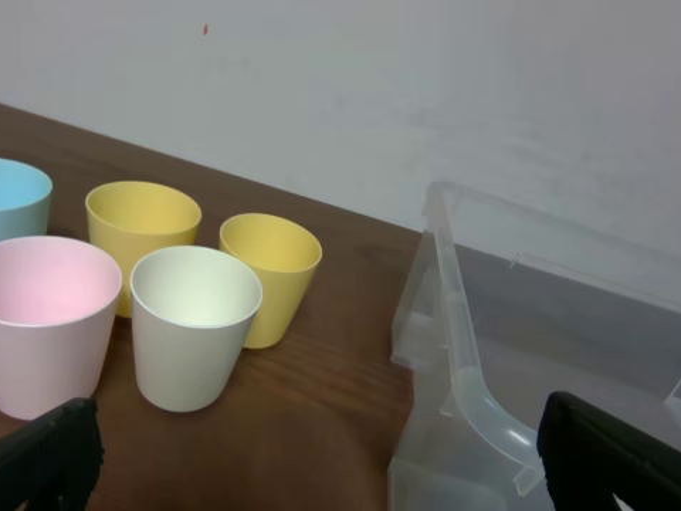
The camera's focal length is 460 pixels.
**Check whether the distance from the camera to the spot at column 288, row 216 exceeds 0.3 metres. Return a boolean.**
True

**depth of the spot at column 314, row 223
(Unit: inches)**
23 inches

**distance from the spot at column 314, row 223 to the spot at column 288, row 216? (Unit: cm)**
3 centimetres

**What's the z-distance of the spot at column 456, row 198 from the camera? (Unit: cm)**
40 centimetres

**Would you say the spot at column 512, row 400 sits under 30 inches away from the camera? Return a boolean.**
True

